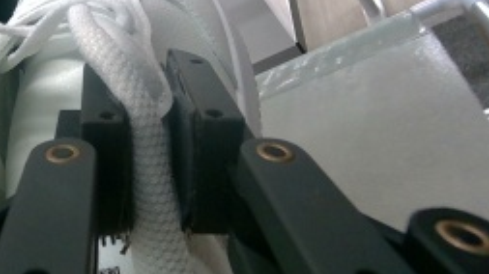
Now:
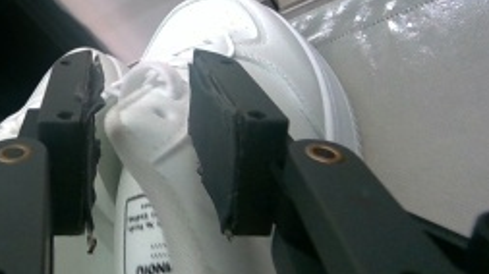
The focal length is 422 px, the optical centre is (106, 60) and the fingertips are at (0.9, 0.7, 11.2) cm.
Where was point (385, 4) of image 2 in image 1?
[335, 59]
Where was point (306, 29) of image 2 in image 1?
[280, 77]
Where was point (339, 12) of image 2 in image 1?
[304, 64]
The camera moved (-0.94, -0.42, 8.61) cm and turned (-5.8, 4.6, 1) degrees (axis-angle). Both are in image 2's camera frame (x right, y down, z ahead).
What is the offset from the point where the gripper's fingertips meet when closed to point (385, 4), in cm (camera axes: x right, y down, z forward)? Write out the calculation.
Same point in image 1: (335, 59)
Lens distortion: small
Corrected for the turn = (335, 59) rotated by (5.8, -4.6, -1) degrees = (294, 13)
Shift in x = 294 - 385 = -91 px
Pixels from centre = 294 - 106 = 188 px
Depth = (focal length * move right - pixels from centre * move ahead) / shift = (422 * (-0.94) - 188 * 8.61) / (-91) = (-396.68 - 1618.68) / (-91) = -2015.36 / (-91) = 22.1 cm
Right of the camera = (x - centre x) * depth / focal length = (385 - 106) * 22.1 / 422 = 14.6 cm
Down from the camera = (y - centre y) * depth / focal length = (4 - 60) * 22.1 / 422 = -2.9 cm
Offset = (right, down, depth) - fingertips = (14.6, -2.9, 22.1) - (0.9, 0.7, 11.2) = (13.7, -3.6, 10.9) cm
Between the fingers? no
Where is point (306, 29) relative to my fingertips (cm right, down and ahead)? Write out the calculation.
Same point in image 1: (280, 77)
Lens distortion: small
Corrected for the turn = (280, 77) rotated by (5.8, -4.6, -1) degrees = (242, 32)
Shift in x = 242 - 306 = -64 px
Pixels from centre = 242 - 106 = 136 px
Depth = (focal length * move right - pixels from centre * move ahead) / shift = (422 * (-0.94) - 136 * 8.61) / (-64) = (-396.68 - 1170.96) / (-64) = -1567.64 / (-64) = 24.5 cm
Right of the camera = (x - centre x) * depth / focal length = (306 - 106) * 24.5 / 422 = 11.6 cm
Down from the camera = (y - centre y) * depth / focal length = (29 - 60) * 24.5 / 422 = -1.8 cm
Offset = (right, down, depth) - fingertips = (11.6, -1.8, 24.5) - (0.9, 0.7, 11.2) = (10.7, -2.5, 13.3) cm
Between the fingers? no
